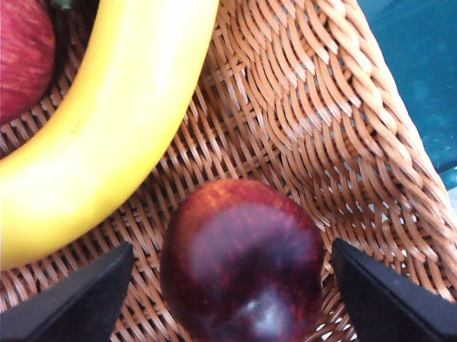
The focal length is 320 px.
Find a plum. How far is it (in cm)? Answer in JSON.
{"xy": [243, 260], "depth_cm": 9.8}
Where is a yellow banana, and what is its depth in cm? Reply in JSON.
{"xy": [106, 120], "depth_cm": 11.2}
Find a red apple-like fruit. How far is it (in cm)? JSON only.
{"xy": [22, 58], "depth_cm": 11.1}
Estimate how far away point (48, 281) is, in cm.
15.4
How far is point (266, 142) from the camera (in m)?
0.16
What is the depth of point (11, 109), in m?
0.12
